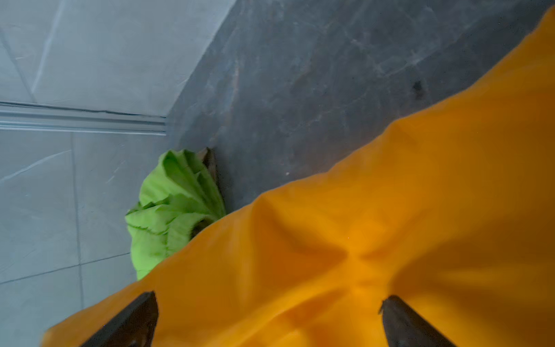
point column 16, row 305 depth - 0.397 meters
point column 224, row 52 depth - 0.284 meters
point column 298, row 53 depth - 0.188 meters
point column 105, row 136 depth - 0.519 meters
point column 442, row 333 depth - 0.100 meters
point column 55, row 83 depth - 0.384 meters
